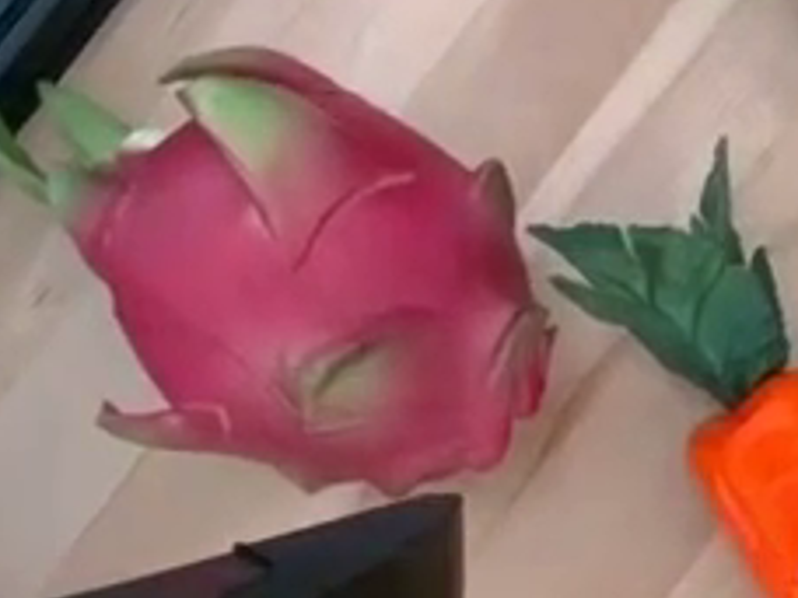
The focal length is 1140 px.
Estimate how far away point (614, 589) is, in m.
0.299
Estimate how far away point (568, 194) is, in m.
0.326
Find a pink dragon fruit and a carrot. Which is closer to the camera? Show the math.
Pink dragon fruit: pixel (313, 274), depth ≈ 23.8 cm
Carrot: pixel (757, 396), depth ≈ 27.9 cm
Compare the depths: 23.8 < 27.9
Closer to the camera: pink dragon fruit
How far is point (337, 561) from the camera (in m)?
0.072
